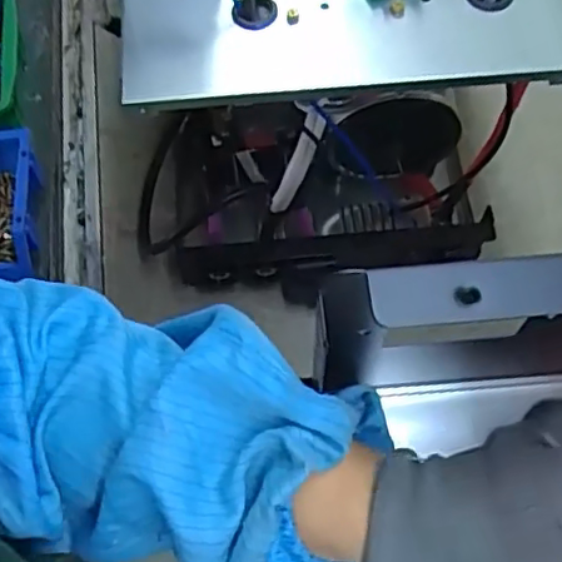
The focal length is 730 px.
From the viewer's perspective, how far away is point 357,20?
1.566 feet

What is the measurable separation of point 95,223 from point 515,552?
614mm

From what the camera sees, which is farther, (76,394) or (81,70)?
(81,70)

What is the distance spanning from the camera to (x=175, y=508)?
28.1 centimetres

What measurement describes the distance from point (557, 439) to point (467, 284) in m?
0.080

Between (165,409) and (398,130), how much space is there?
1.602ft

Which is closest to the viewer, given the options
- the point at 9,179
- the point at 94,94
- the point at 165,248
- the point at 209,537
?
the point at 209,537

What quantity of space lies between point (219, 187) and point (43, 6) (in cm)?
43.5

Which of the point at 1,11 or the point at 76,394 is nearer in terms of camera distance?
the point at 76,394

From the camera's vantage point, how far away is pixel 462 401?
0.375 meters

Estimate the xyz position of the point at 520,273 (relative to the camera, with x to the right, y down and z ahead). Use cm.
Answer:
(7.1, -0.3, 22.5)

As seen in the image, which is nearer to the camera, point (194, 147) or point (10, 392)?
point (10, 392)

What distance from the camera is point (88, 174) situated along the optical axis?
810 millimetres

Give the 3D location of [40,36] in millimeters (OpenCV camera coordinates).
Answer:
(-296, -300, 863)

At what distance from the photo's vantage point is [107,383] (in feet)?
1.025

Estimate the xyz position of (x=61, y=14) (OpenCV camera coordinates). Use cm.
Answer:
(-28.3, -34.4, 90.7)

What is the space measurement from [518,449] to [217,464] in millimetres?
116

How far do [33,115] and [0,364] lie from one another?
584mm

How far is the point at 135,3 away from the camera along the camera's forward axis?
19.17 inches

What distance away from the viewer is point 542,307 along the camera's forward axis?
0.223m

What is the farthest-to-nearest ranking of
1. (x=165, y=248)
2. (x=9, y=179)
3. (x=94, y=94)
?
(x=94, y=94), (x=9, y=179), (x=165, y=248)

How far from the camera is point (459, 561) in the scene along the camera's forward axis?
0.271 m

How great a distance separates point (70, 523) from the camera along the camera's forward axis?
362 millimetres
